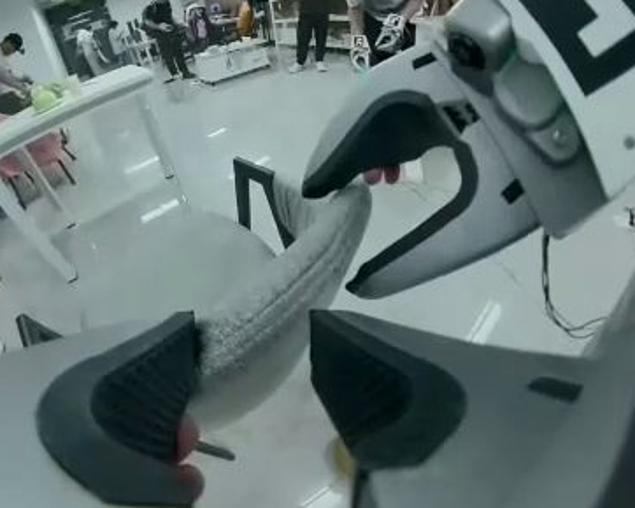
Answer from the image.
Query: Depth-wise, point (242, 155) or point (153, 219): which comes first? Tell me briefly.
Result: Should be point (153, 219).
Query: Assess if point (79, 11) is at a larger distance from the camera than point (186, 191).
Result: yes
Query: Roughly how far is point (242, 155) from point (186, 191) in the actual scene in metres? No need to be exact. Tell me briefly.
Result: It's about 0.5 m.
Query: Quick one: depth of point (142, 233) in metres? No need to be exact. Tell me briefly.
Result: That's 1.2 m.
